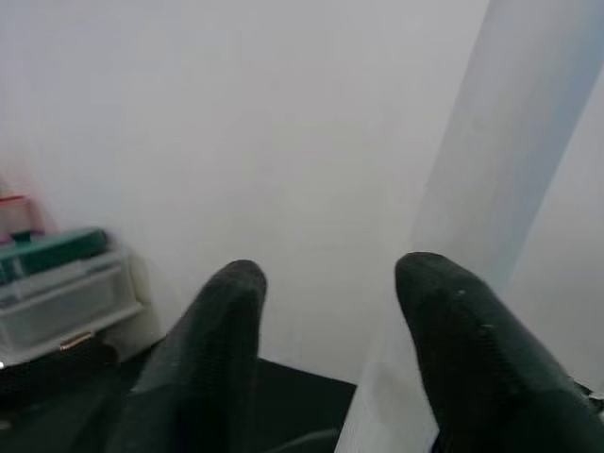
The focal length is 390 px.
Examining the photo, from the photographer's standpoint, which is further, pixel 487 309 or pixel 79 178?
pixel 79 178

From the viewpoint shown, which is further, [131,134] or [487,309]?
[131,134]

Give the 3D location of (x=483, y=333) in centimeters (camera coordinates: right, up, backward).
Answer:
(3.0, -1.9, -6.5)

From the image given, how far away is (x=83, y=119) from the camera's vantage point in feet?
2.729

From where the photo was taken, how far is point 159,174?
0.788 meters

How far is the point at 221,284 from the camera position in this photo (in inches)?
3.19

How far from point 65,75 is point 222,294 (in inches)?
38.14

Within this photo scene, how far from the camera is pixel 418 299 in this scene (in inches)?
3.30

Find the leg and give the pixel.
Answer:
(511, 169)

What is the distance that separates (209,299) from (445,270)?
50mm

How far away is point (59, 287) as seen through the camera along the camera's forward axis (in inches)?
33.52

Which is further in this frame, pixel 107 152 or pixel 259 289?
pixel 107 152

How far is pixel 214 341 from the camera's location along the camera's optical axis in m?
0.065

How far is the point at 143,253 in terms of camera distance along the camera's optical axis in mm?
886

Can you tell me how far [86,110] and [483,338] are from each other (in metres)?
0.954

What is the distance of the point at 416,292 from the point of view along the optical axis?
85 millimetres

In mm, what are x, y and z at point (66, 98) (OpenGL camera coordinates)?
(-537, 281, -837)

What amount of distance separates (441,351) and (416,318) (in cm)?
1.1
